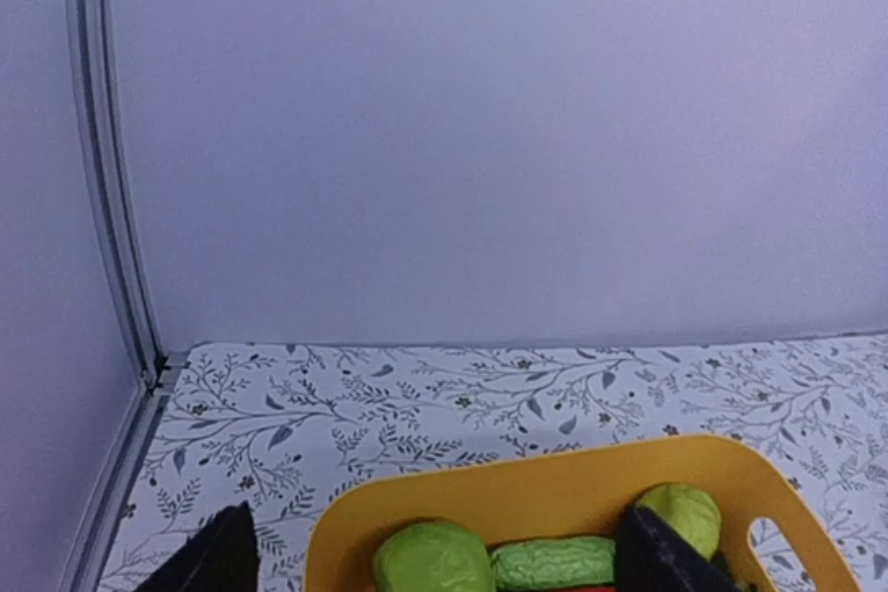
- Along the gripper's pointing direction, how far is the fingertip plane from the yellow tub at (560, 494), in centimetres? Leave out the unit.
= 18.0
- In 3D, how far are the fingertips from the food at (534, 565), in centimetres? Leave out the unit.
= 29.2
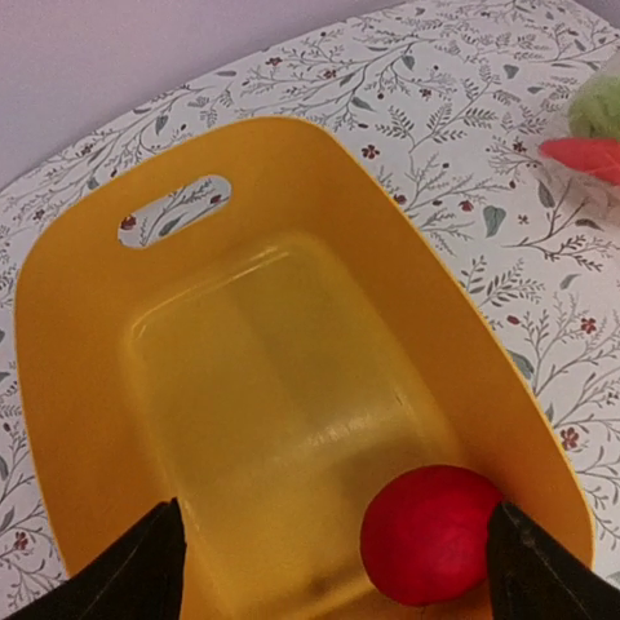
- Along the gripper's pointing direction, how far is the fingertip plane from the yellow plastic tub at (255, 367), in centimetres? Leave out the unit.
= 18.8
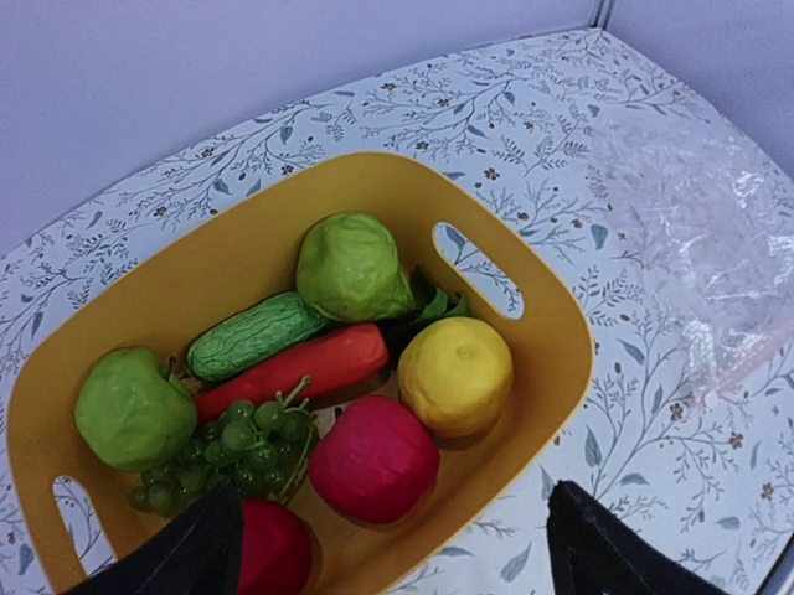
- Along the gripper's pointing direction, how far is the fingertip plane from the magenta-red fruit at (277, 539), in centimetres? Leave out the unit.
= 5.5
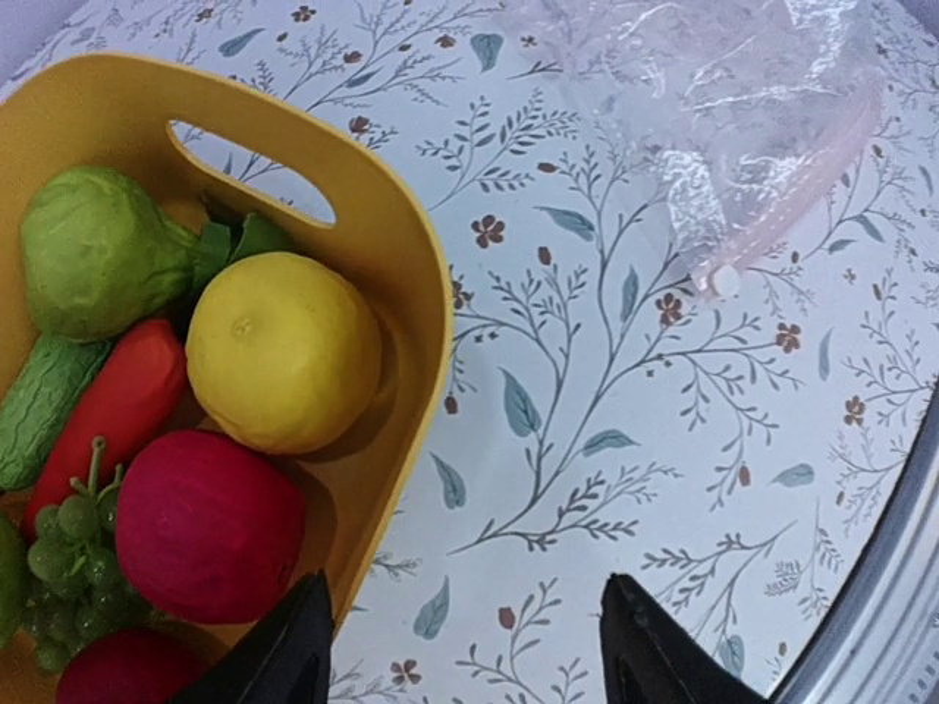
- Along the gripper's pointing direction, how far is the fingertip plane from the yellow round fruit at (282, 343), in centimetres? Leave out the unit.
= 7.8
